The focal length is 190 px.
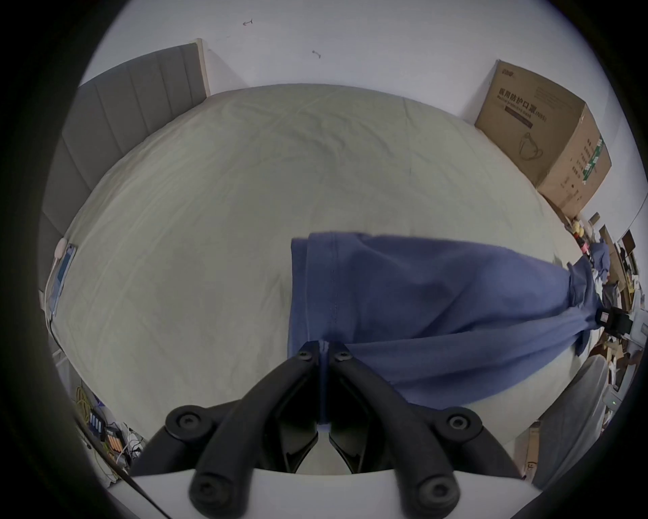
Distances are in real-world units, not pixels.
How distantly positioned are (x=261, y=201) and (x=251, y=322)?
0.14 meters

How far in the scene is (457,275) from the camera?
0.17 meters

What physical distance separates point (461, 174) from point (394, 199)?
21.2 centimetres

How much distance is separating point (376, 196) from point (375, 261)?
99 mm

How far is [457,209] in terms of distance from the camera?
0.23 metres

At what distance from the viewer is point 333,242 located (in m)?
0.17

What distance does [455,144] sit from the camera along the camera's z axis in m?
0.38

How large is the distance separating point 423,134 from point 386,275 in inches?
17.08

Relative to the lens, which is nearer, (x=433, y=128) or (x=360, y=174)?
(x=360, y=174)

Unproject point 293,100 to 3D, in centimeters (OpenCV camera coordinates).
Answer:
(-9.7, -49.4, 45.2)

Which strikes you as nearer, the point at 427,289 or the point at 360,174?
the point at 427,289

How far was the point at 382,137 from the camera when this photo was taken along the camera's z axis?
12.64 inches

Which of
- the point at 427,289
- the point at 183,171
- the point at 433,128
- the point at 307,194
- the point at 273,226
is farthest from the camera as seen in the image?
the point at 433,128

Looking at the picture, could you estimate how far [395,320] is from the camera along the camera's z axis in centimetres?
14.6

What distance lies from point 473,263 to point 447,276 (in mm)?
47

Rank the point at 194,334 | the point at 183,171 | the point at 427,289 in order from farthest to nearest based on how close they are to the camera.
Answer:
the point at 183,171
the point at 427,289
the point at 194,334

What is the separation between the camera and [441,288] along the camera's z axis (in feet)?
0.52

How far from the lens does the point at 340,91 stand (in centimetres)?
56.6

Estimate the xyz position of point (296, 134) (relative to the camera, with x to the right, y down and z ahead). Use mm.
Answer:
(-52, -232, 303)

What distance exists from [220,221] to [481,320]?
293 mm

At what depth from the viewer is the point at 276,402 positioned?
2.18 inches

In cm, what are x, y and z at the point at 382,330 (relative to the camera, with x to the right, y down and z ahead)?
(4.7, 5.6, 14.3)

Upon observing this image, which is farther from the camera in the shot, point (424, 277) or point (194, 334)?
point (424, 277)
